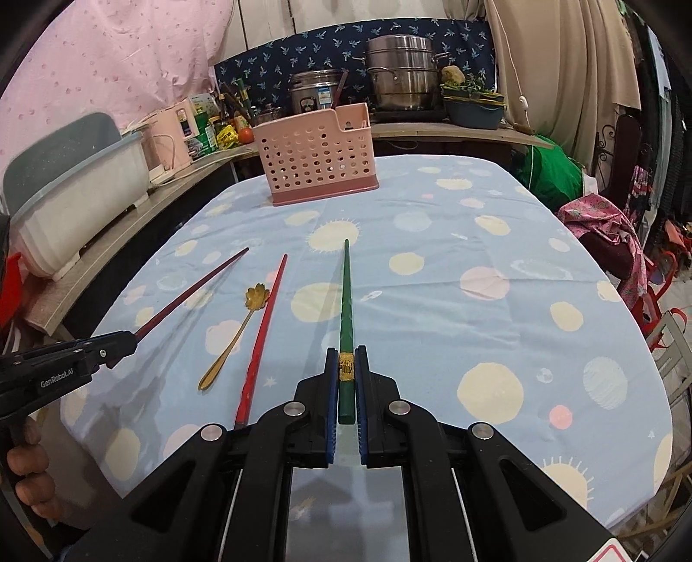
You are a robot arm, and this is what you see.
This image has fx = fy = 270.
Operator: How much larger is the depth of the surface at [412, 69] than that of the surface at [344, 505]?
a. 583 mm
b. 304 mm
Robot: a
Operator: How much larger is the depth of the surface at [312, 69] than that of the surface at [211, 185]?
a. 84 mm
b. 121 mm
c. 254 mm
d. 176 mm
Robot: c
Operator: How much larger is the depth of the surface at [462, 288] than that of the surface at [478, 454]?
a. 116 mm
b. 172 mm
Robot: b
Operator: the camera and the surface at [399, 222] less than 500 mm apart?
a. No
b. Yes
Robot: b
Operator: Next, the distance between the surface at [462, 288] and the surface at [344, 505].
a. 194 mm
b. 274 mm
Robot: a
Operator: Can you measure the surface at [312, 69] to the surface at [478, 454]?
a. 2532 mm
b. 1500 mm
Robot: b
